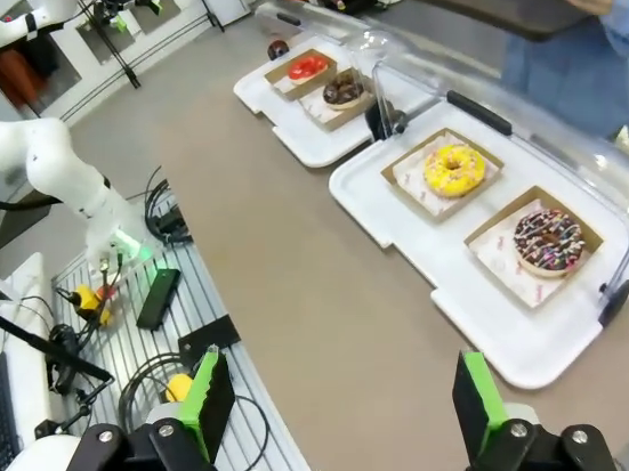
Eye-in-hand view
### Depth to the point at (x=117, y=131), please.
The point at (x=117, y=131) lies at roughly 122.2 in from the camera.

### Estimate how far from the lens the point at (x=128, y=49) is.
The distance between the lens and the point at (x=128, y=49) is 140.8 in.

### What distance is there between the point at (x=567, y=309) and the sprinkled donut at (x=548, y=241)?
In the real scene, the point at (x=567, y=309) and the sprinkled donut at (x=548, y=241) are separated by 3.5 in, point to point.

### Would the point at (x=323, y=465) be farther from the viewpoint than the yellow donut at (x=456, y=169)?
nope

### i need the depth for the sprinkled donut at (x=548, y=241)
From the lens, the sprinkled donut at (x=548, y=241) is about 18.0 in away.

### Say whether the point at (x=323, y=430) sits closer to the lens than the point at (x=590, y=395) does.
nope

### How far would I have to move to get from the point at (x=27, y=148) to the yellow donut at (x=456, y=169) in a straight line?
A straight line from the point at (x=27, y=148) to the yellow donut at (x=456, y=169) would be 33.0 in long.

